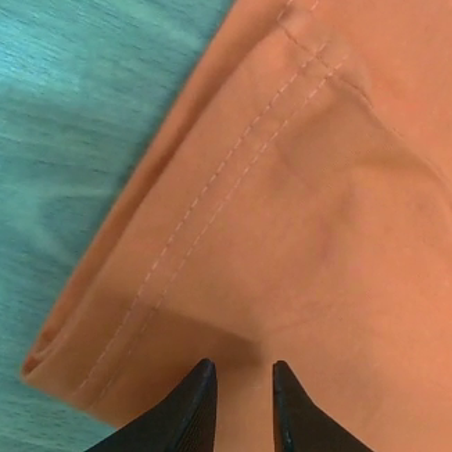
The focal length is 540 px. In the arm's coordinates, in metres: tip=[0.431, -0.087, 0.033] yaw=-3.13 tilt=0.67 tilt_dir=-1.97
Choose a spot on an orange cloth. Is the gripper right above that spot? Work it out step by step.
Orange cloth: pixel (416, 187)
Spot straight below the gripper: (228, 356)
Error right in the image ≈ 0.058 m
Error up in the image ≈ 0.048 m
Image right, in the arm's axes = (cos(yaw), sin(yaw)) = (cos(-3.13), sin(-3.13)) = (-1.000, -0.012)
Image up, in the arm's axes = (-sin(yaw), cos(yaw)) = (0.012, -1.000)
Move = error right · image right + error up · image up = 0.058 · (-1.000, -0.012) + 0.048 · (0.012, -1.000) = (-0.057, -0.049) m
Target = tip + move = (0.431, -0.087) + (-0.057, -0.049) = (0.374, -0.136) m
Distance to move = √((-0.057)² + (-0.049)²) = 0.075 m
Lined up (within 0.02 m)? 0.075 ≥ 0.02, so no
